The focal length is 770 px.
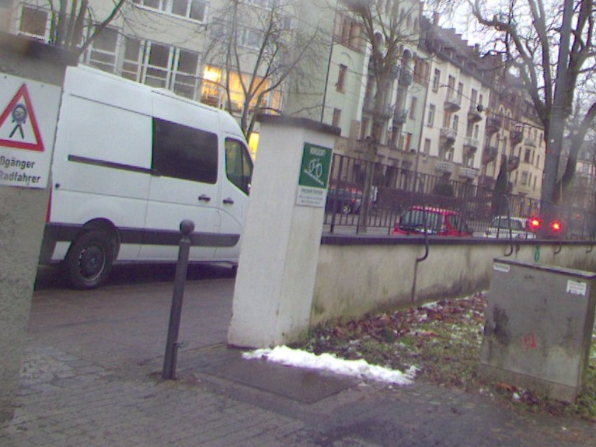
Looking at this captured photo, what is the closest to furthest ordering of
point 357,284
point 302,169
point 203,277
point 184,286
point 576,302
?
point 576,302, point 302,169, point 357,284, point 184,286, point 203,277

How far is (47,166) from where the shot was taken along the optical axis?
4092mm

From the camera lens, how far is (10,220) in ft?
13.1

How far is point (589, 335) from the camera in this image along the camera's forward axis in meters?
5.67

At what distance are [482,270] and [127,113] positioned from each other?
215 inches

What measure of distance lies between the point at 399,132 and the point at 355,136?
8910 millimetres

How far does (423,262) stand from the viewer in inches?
358

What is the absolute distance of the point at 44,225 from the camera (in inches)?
163

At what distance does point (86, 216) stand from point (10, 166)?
4.85 m

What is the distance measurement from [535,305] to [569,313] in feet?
0.87

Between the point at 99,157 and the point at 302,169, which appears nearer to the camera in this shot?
the point at 302,169

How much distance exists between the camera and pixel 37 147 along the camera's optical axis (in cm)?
403

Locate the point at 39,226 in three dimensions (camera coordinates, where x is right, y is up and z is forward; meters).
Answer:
(-1.33, -0.01, 4.11)

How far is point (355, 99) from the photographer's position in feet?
206

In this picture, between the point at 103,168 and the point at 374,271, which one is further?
the point at 103,168

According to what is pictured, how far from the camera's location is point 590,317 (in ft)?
18.5

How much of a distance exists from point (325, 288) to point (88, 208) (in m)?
3.06

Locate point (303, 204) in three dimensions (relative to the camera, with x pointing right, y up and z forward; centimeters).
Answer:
(5, 16, 640)

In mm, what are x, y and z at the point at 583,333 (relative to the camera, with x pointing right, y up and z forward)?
(2146, -798, 5641)

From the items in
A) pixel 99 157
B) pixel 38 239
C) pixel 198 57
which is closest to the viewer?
pixel 38 239

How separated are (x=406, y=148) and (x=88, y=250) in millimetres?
66409

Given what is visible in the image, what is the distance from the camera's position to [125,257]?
372 inches

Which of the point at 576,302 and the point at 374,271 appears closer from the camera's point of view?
the point at 576,302
